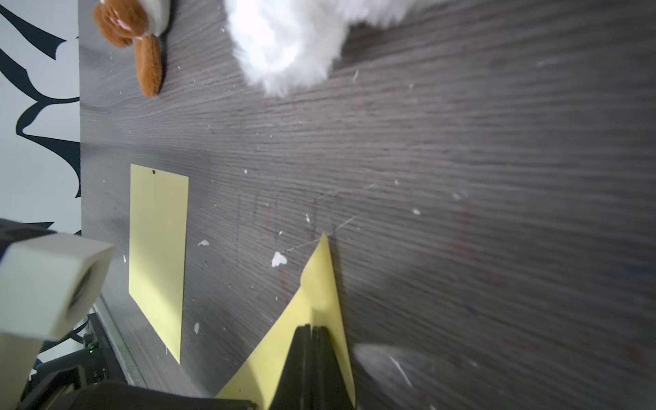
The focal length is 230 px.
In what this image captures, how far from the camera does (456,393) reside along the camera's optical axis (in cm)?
6.8

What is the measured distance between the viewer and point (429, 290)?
72mm

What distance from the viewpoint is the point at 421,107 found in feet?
0.231

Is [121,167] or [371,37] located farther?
[121,167]

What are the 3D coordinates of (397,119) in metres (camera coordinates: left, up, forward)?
(-0.026, 0.027, 0.075)

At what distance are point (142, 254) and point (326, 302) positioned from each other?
9.31 inches

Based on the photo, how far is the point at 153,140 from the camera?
0.696ft

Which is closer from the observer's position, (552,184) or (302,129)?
(552,184)

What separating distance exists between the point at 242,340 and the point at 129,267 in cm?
22.5

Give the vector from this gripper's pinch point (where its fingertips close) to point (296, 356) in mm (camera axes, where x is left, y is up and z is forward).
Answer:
(8, 4, -18)

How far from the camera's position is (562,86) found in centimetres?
5.2

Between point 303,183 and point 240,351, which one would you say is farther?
point 240,351

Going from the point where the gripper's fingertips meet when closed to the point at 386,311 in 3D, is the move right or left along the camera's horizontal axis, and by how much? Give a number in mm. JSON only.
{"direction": "right", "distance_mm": 24}

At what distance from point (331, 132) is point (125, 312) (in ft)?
1.148

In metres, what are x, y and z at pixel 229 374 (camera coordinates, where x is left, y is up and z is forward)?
(0.055, -0.099, 0.144)

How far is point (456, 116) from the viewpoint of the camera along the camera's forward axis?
6.5 cm

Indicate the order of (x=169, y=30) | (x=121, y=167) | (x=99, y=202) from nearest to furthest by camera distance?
(x=169, y=30)
(x=121, y=167)
(x=99, y=202)

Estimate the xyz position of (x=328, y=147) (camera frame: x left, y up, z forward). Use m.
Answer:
(-0.004, 0.022, 0.092)

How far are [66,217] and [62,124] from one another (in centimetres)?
19.2

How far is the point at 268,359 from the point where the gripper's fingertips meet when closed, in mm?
40

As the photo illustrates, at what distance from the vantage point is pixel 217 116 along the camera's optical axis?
142 millimetres

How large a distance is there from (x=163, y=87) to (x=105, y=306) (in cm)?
36.0

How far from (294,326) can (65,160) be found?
700 mm

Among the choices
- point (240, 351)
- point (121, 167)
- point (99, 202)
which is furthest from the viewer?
point (99, 202)

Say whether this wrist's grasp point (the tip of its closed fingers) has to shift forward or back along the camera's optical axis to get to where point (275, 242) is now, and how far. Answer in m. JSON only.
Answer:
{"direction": "forward", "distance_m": 0.019}

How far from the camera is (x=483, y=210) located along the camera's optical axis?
0.204 ft

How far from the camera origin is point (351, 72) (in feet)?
0.273
